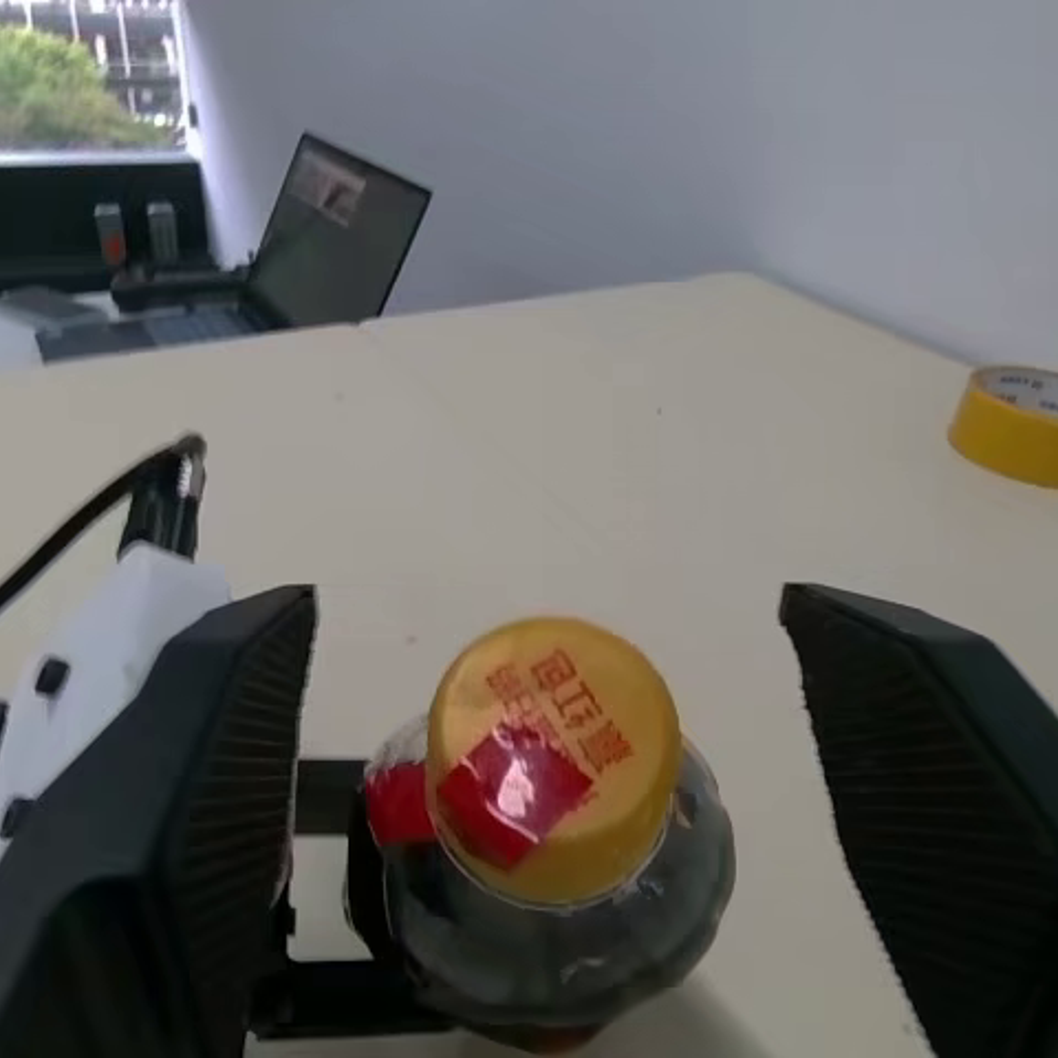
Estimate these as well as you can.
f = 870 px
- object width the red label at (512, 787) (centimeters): 1.6
